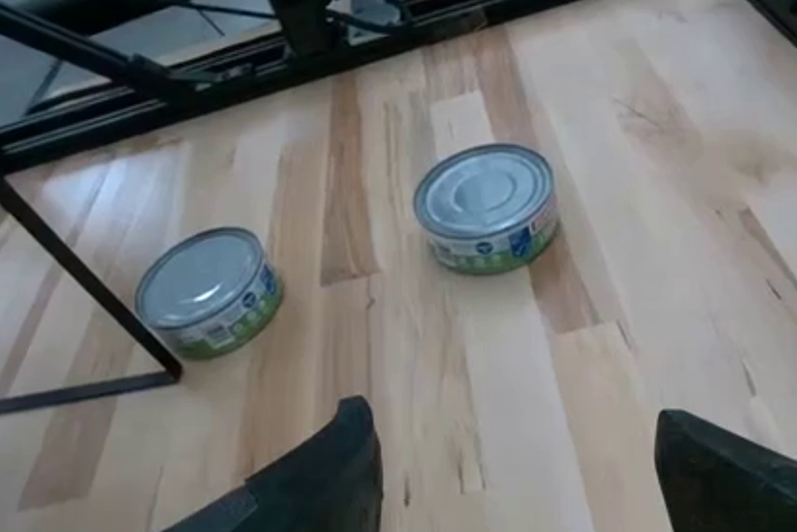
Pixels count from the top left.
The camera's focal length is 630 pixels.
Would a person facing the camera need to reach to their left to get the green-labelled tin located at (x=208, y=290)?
No.
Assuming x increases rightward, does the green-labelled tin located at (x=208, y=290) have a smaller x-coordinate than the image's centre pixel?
Yes.
